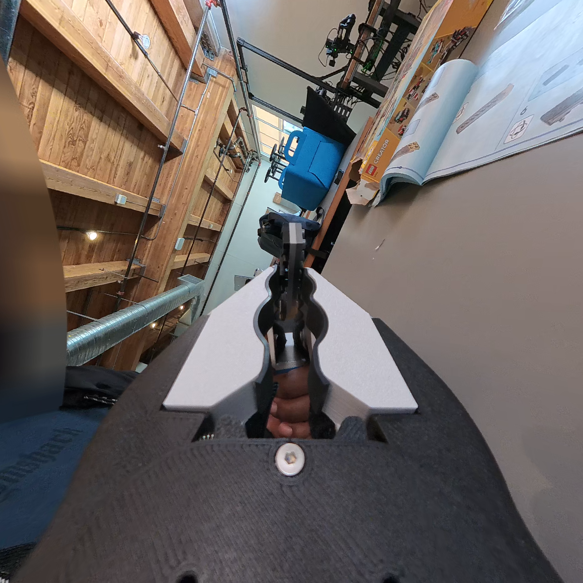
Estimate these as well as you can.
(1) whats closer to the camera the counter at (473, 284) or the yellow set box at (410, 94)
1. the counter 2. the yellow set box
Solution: 1. the counter
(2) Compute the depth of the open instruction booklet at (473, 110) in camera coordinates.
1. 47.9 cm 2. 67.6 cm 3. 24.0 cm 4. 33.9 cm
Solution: 3. 24.0 cm
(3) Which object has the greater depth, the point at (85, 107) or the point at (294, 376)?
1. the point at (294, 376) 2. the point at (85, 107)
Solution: 2. the point at (85, 107)
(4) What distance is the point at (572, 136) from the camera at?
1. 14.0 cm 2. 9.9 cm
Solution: 1. 14.0 cm
